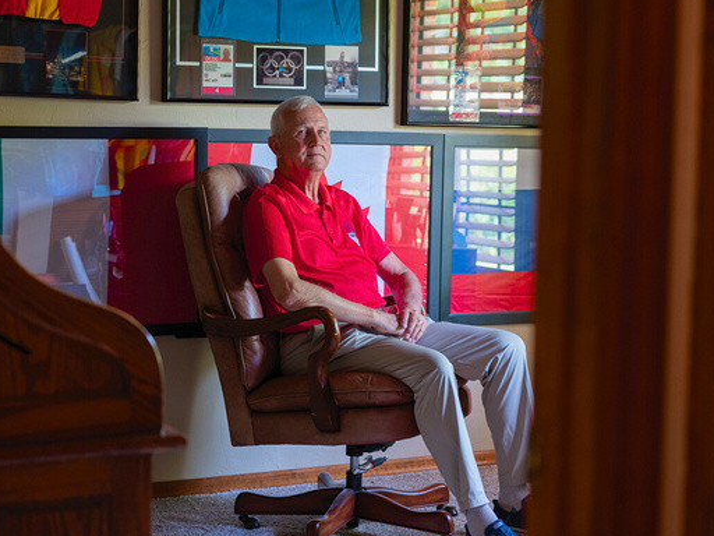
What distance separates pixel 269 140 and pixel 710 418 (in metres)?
2.68

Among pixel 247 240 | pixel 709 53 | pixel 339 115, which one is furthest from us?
pixel 339 115

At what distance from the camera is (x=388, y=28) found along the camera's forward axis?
370 cm

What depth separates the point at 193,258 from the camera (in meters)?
3.12

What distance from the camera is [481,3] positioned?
386 centimetres

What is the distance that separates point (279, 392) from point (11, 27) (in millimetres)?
1466

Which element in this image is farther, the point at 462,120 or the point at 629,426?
the point at 462,120

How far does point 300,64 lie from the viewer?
3590 millimetres

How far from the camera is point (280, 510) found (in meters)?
3.24

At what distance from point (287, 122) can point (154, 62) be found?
21.6 inches

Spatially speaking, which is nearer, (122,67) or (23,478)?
(23,478)

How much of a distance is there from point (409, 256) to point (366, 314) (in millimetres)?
736

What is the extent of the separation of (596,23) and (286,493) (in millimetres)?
3037

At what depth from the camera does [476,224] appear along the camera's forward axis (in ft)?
12.9

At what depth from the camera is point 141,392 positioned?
1259 millimetres

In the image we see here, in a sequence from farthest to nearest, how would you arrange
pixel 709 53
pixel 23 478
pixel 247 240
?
pixel 247 240, pixel 23 478, pixel 709 53

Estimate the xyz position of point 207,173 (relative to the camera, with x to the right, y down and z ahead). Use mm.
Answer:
(-484, -305, 3158)

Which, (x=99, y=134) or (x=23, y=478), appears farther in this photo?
(x=99, y=134)

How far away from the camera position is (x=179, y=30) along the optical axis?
3403mm

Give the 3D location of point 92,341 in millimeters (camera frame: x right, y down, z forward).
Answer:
(-327, 91, 1219)

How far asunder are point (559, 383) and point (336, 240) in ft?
8.34

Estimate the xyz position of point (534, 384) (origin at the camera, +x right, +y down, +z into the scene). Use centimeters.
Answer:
(16, 10, 86)

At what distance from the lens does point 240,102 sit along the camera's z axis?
3522 millimetres
